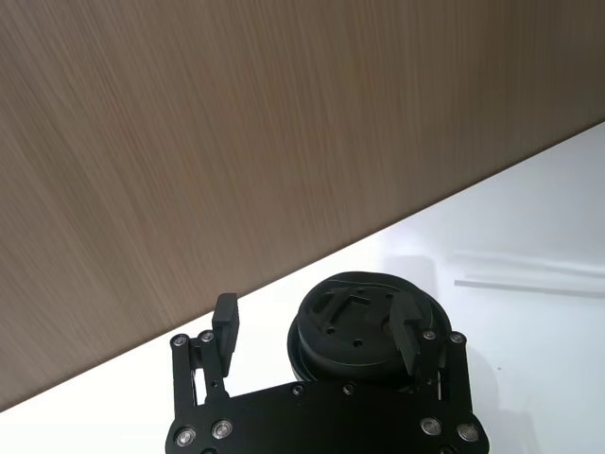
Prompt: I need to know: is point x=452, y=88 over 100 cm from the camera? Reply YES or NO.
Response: NO.

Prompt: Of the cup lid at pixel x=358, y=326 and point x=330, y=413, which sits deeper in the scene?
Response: The cup lid at pixel x=358, y=326.

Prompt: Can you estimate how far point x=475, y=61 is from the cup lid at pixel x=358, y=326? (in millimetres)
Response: 405 mm.

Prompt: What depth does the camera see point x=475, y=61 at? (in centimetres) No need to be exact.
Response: 45 cm.

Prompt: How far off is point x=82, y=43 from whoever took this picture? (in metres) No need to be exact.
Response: 0.28 m.

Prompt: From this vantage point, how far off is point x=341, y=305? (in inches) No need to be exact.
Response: 8 in.

